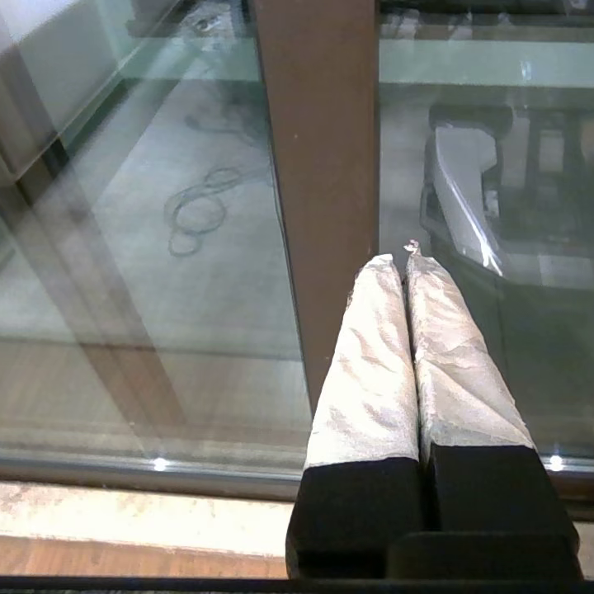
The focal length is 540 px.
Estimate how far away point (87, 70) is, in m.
0.47
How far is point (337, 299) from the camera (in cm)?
58.7
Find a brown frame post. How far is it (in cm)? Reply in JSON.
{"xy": [317, 35], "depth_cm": 38.4}
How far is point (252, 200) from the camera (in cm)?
55.9
